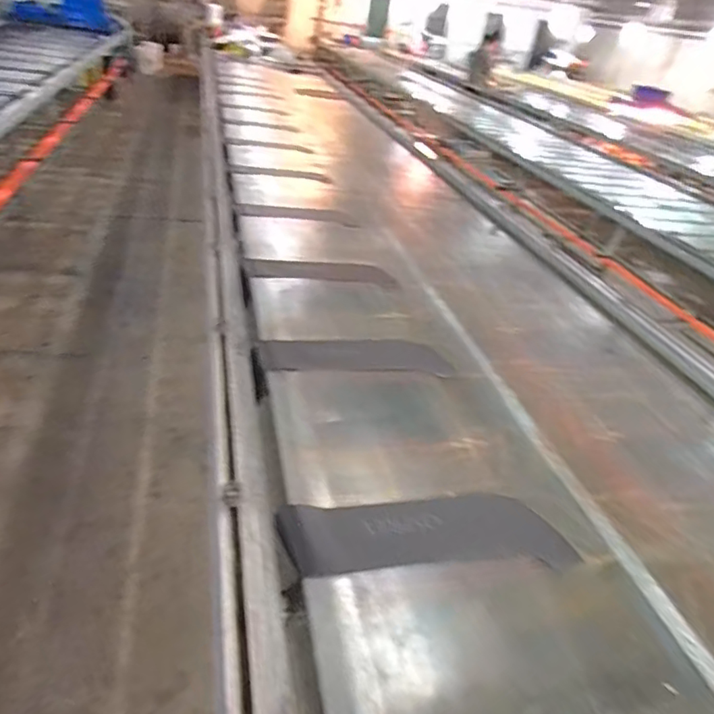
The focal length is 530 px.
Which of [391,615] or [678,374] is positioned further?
[678,374]

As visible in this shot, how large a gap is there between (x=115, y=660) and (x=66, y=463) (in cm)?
82.3

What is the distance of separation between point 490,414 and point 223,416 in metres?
0.61

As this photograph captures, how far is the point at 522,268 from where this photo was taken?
202.9cm

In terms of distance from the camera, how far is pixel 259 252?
72.04 inches

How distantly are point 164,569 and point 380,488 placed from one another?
967 mm

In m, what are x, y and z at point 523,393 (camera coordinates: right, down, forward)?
(0.432, 0.094, 1.386)

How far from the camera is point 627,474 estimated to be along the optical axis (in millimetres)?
1146

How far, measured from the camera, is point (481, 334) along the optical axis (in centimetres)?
158.8

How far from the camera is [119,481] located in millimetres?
1921

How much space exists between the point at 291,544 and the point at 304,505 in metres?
0.07

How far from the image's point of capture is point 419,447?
3.756ft

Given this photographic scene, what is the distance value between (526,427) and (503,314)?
54.4cm

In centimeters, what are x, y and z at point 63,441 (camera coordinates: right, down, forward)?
(-112.0, 32.3, 203.7)

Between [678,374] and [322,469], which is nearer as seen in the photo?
[322,469]

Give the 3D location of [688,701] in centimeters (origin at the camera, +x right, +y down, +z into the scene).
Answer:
(48.8, 50.8, 78.7)

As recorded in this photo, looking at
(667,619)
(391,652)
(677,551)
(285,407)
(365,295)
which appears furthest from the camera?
(365,295)

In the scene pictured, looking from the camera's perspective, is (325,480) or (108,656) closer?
(325,480)

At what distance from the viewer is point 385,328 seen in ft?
4.93

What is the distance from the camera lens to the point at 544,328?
1.67m

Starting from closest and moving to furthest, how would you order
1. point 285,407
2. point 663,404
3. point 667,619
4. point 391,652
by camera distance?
point 391,652, point 667,619, point 285,407, point 663,404

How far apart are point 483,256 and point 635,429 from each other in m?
1.02

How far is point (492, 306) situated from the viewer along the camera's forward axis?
5.742 ft
